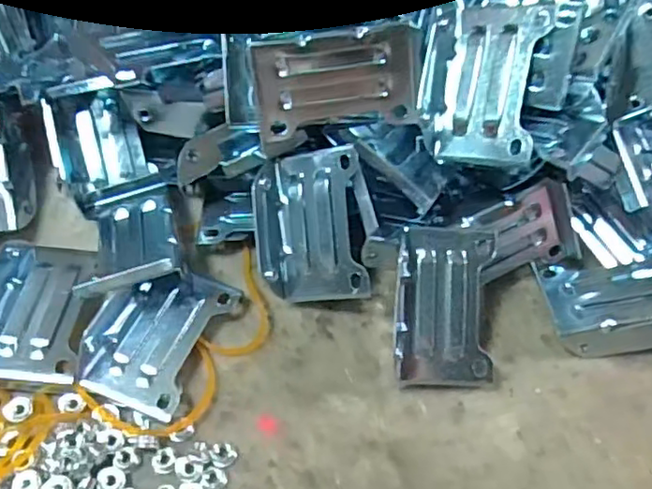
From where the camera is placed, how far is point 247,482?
0.685 feet

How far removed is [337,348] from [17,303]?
0.122 m

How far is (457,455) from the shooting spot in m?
0.219

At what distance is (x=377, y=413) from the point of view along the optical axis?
0.226 meters

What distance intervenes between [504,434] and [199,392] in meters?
0.113

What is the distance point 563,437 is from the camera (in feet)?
0.732

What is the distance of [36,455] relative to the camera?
20.4 cm

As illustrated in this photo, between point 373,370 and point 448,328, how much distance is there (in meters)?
0.033

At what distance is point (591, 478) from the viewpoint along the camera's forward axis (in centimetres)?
21.5

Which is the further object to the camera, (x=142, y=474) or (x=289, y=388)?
(x=289, y=388)

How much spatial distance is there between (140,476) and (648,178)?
0.223 metres

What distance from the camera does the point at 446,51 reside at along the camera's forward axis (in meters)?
0.227

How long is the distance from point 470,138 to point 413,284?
57 mm

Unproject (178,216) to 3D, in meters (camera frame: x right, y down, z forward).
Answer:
(-0.064, -0.012, 0.267)

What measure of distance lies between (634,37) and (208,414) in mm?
220

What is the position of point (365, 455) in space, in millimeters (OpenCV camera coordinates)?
(14, 75, 217)

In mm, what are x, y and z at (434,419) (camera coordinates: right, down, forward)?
(40, 64, 225)

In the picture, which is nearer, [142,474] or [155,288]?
[142,474]

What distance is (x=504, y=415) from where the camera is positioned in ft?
0.746

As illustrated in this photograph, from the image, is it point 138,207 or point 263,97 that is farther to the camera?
point 138,207

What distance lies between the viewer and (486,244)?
0.230 m
